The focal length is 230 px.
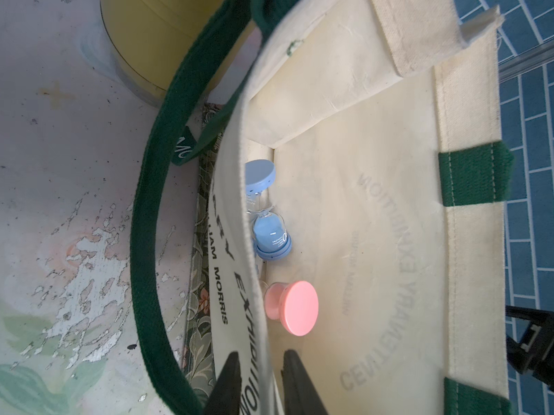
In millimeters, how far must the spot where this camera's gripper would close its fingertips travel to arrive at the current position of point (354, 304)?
167

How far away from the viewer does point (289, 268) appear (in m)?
0.28

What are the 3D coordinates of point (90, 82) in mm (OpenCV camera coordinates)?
(-179, -112, 218)

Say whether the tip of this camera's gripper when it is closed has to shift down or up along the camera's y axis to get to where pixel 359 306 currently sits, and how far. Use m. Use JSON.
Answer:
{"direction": "down", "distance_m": 0.038}

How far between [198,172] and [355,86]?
0.18 m

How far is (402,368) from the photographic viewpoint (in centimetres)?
19.2

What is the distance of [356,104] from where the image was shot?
0.686 feet

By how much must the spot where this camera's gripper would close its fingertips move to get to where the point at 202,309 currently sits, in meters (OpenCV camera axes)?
(-0.079, 0.053, 0.158)

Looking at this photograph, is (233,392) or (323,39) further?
(323,39)

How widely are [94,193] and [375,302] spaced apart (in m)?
0.28

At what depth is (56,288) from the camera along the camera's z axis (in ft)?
0.62

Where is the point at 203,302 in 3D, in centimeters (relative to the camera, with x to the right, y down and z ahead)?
(-8.3, 10.0, 25.4)

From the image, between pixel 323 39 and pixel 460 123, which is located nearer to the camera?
pixel 323 39

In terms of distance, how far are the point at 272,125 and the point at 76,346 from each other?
260mm

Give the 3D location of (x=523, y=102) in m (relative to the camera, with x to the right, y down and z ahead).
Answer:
(0.615, -0.246, 0.627)

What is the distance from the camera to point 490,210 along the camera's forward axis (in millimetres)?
166

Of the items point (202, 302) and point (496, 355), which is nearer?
point (496, 355)

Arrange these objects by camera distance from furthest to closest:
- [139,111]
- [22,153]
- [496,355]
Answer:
[139,111]
[22,153]
[496,355]

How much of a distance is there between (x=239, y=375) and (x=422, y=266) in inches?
7.14

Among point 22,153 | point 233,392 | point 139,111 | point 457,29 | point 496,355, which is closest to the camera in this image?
point 233,392

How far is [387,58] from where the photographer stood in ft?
0.48

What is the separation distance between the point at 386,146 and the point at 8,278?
324mm

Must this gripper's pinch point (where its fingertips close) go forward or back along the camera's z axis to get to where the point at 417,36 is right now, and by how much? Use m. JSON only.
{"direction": "forward", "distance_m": 0.039}

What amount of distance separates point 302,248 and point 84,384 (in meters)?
0.24

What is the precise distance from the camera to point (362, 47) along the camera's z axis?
145 millimetres

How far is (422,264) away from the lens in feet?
0.65

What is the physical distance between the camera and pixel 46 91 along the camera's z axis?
0.20 metres
